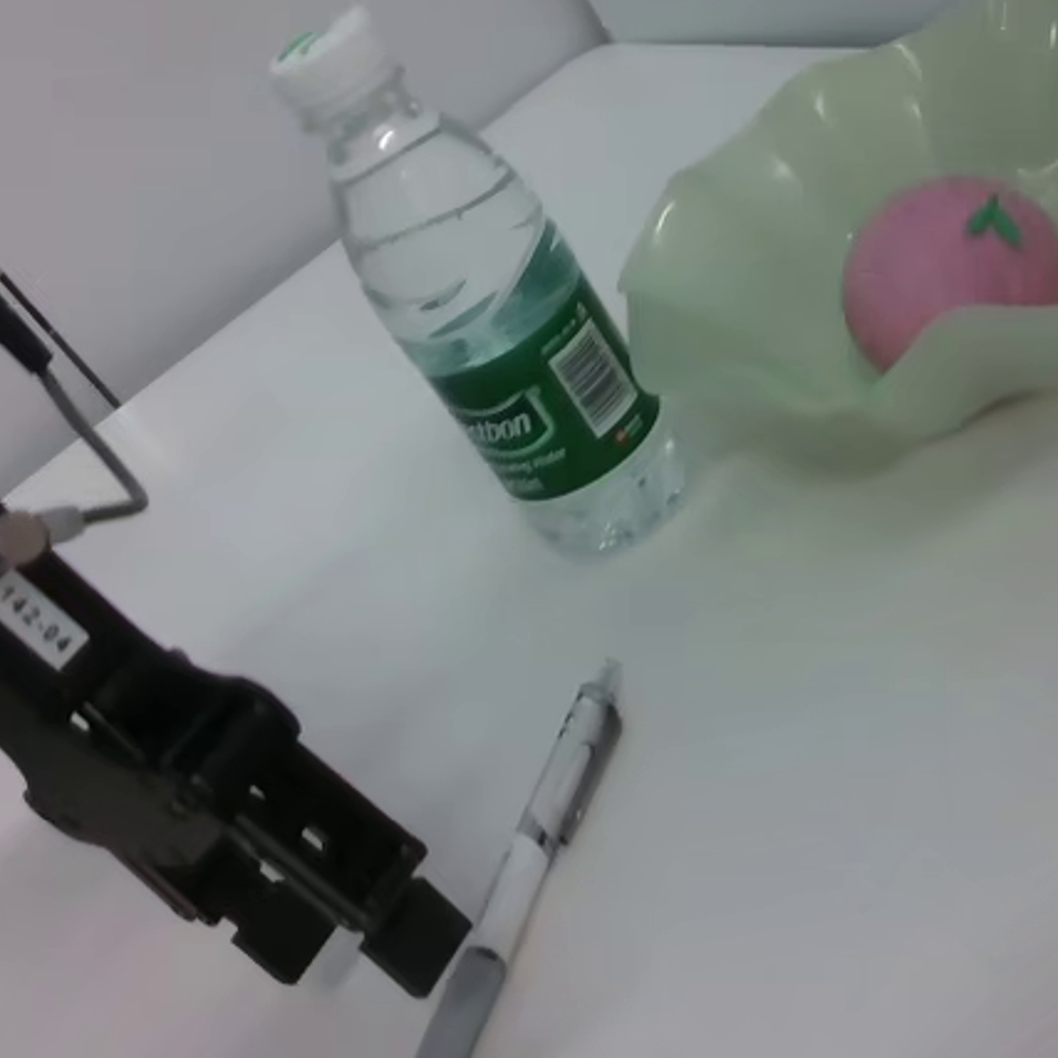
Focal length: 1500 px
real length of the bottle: 0.178 m
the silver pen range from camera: 0.396 m
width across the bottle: 0.058 m
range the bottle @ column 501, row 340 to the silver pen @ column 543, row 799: 0.132 m
